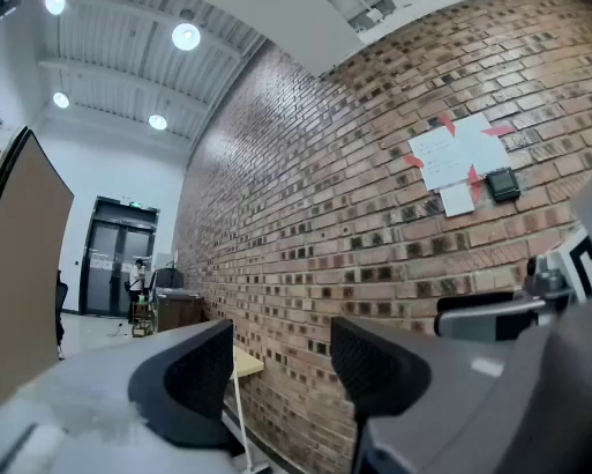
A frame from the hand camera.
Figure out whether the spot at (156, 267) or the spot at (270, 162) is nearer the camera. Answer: spot at (270, 162)
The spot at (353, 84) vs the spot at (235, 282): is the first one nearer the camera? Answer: Yes.
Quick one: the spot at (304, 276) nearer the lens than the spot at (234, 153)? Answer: Yes.
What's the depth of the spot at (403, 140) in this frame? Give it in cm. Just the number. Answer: 53.4
